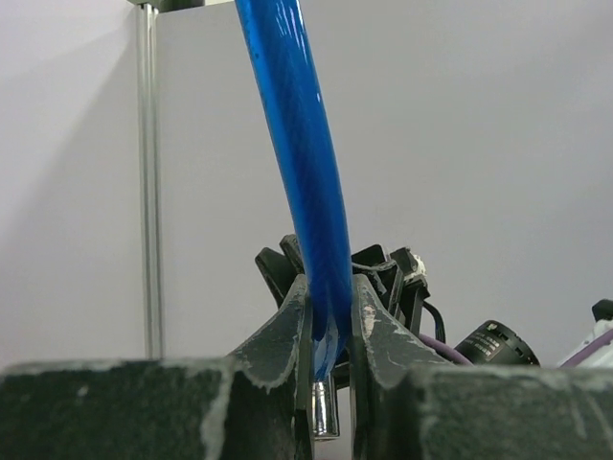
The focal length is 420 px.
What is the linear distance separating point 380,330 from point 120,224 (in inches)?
33.12

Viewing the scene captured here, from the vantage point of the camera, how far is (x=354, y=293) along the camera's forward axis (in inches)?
4.65

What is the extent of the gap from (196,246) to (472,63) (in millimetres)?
618

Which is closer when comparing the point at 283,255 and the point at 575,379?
the point at 575,379

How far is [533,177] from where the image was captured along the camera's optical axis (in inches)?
24.97

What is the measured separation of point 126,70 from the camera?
852 mm

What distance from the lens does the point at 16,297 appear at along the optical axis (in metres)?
0.665

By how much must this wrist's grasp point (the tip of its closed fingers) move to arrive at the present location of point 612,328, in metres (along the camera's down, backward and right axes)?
(0.071, -0.206, 0.271)

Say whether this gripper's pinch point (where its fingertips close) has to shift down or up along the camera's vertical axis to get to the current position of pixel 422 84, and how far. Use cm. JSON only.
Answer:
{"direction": "up", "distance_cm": 26.4}

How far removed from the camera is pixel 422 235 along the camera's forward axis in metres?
0.700

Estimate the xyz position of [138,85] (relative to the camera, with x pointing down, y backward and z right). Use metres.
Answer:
(-0.295, -0.875, -0.342)

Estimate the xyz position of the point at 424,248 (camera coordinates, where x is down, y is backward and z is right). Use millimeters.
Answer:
(32, -701, 205)

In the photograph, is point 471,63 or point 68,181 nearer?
point 471,63

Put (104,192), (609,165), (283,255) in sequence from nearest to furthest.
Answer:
1. (283,255)
2. (609,165)
3. (104,192)

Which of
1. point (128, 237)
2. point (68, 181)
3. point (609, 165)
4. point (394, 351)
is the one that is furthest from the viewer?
point (128, 237)

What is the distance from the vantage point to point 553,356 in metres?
0.643

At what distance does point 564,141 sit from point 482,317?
31.4 centimetres

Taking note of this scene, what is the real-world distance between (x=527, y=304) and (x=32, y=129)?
0.842m

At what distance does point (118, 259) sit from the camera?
33.02 inches

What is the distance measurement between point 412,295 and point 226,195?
0.601m

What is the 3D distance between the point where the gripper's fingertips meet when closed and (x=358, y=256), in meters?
0.219

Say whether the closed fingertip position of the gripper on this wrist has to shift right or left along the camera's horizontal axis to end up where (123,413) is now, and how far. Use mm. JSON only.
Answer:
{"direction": "left", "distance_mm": 25}

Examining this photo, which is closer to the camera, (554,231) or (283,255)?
(283,255)

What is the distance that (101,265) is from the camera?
80.2 centimetres

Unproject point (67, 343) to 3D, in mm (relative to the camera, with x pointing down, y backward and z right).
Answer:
(195, -739, -407)

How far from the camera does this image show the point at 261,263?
0.770 feet

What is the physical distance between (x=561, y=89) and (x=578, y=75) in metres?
0.030
